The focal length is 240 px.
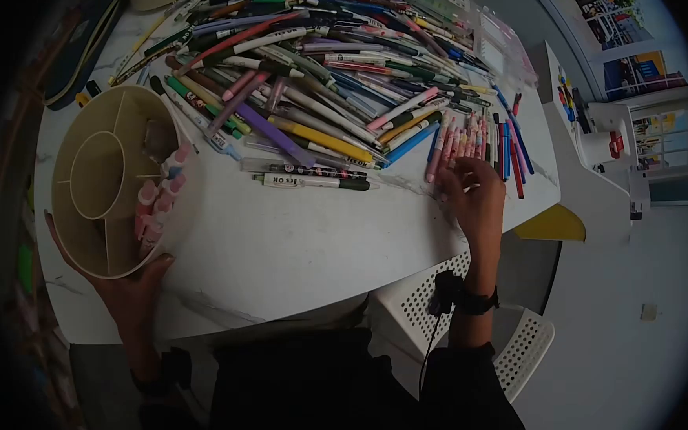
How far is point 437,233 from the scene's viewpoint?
32.4 cm

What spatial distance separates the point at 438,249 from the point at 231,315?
0.28 metres

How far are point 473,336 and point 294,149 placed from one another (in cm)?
34.9

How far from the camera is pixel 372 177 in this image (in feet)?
0.95

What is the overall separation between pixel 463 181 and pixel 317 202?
21.8 cm

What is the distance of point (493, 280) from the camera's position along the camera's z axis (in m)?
0.27

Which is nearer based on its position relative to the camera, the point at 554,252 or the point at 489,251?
the point at 489,251

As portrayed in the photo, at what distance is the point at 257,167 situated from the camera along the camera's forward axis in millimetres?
239

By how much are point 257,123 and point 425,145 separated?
0.22m

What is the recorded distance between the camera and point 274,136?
0.754 feet

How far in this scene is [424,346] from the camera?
2.240 ft

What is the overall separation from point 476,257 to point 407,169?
147 mm

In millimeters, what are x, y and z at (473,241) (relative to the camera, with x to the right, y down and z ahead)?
(160, 33, 268)

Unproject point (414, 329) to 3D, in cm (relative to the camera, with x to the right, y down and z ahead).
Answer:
(21.1, 35.1, 65.7)

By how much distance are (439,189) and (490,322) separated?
22.2 centimetres

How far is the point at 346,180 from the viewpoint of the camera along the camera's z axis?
0.27 m

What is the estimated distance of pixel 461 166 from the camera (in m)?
0.32

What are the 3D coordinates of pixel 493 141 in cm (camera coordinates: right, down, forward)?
(27.5, -13.7, 36.8)

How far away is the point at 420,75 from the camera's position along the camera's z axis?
306mm
